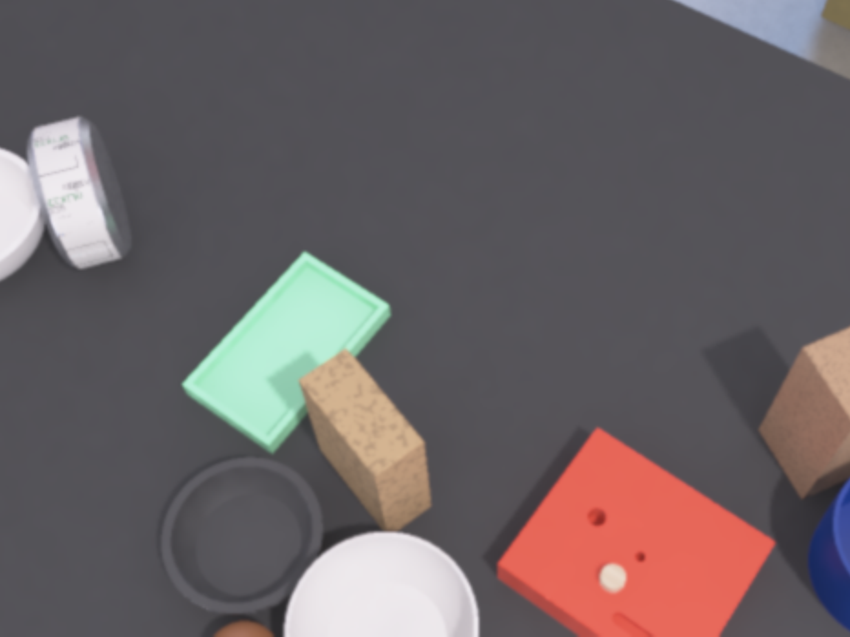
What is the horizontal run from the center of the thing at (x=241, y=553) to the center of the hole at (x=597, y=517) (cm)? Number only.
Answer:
18.4
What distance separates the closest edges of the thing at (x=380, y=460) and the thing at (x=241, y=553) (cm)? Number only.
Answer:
1.9
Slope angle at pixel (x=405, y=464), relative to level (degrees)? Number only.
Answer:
89
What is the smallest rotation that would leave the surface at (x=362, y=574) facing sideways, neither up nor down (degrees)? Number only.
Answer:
34
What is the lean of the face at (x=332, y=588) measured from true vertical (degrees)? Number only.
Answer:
31
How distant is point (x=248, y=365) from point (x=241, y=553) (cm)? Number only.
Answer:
11.2
